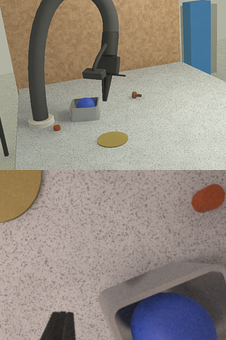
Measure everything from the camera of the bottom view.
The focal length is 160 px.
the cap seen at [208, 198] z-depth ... 0.186 metres.
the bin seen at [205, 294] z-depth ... 0.172 metres.
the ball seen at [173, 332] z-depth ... 0.121 metres.
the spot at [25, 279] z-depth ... 0.152 metres.
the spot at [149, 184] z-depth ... 0.186 metres.
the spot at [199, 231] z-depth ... 0.200 metres.
